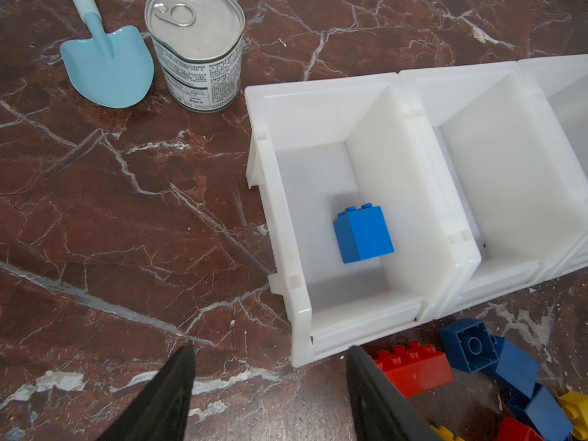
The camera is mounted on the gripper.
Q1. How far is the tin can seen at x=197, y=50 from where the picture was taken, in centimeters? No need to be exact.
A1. 18

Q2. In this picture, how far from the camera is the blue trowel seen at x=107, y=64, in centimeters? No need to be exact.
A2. 22

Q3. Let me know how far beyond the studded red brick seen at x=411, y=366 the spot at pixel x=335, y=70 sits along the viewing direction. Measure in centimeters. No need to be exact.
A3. 9

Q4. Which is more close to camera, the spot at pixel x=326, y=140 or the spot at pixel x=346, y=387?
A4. spot at pixel x=346, y=387

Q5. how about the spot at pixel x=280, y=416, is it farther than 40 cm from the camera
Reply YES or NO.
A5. NO.

